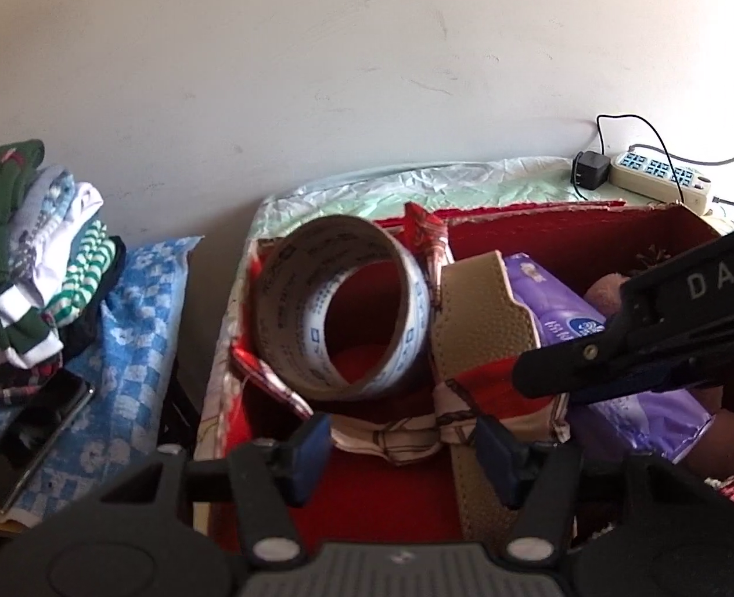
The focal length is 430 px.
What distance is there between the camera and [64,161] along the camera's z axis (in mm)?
525

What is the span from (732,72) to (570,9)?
0.38m

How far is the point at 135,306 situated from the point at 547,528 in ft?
1.58

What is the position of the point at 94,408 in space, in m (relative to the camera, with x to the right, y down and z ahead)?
(-0.253, 0.096, 0.330)

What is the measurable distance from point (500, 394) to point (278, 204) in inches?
18.42

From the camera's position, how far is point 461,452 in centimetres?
15.6

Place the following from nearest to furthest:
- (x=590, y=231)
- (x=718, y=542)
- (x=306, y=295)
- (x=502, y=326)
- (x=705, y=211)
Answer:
(x=718, y=542) → (x=502, y=326) → (x=306, y=295) → (x=590, y=231) → (x=705, y=211)

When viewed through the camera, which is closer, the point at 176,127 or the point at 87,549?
the point at 87,549

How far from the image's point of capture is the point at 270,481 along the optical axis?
8.3cm

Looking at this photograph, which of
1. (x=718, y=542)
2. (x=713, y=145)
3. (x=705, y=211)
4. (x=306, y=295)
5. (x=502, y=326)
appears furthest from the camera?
(x=713, y=145)

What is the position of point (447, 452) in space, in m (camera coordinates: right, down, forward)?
(0.033, 0.064, 0.170)

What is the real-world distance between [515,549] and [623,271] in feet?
0.85

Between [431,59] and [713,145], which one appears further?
[713,145]

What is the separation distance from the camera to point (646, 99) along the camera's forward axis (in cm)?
54.9

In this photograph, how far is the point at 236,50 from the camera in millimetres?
484

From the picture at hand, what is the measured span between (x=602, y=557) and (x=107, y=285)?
0.54 meters

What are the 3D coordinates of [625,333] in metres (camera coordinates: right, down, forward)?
(0.061, 0.008, 0.089)

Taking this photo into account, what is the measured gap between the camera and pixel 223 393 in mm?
150

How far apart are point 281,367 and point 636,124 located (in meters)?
0.70

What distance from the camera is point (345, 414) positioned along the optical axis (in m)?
0.19

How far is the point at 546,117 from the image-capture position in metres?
0.57

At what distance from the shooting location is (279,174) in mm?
596
